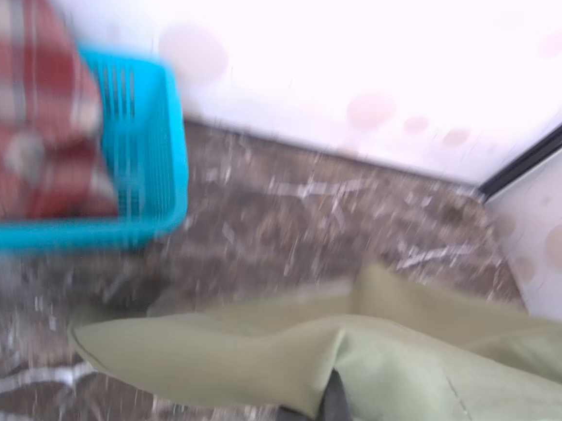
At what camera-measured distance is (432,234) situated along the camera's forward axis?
2.110 ft

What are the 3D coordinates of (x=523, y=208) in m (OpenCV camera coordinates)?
(0.591, -0.004, 0.738)

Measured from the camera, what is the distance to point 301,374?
0.089 meters

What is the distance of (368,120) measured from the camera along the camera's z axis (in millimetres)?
651

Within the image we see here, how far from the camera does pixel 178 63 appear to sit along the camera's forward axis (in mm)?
544

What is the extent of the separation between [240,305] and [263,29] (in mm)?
381

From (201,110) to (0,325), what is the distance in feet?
1.329

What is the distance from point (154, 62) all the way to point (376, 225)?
1.448ft

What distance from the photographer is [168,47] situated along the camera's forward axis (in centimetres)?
52.1

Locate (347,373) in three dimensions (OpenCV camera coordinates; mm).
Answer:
(22, 48, 101)

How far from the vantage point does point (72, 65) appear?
41.9 cm

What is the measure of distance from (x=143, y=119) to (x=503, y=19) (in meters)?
0.586

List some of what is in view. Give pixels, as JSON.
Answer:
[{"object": "olive skirt", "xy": [403, 370]}]

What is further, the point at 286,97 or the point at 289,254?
the point at 286,97

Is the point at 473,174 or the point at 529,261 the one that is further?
the point at 473,174

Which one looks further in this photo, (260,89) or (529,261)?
(529,261)

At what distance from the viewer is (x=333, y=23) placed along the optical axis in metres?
0.493

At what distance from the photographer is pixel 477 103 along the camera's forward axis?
24.29 inches
